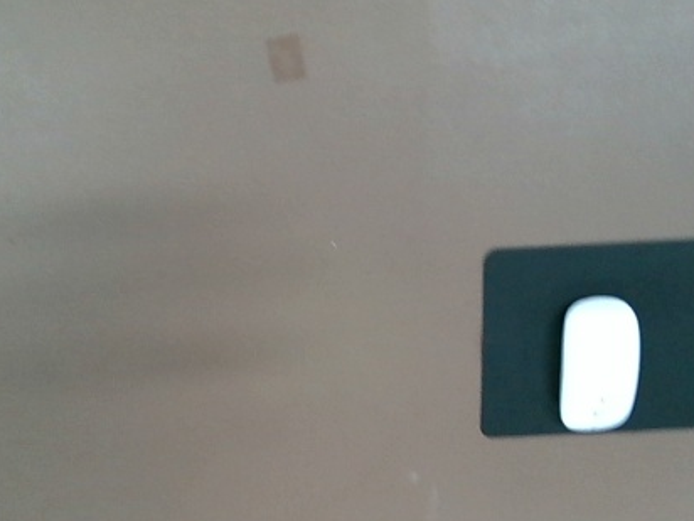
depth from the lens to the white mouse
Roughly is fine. 51 cm
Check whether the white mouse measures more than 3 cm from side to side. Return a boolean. True
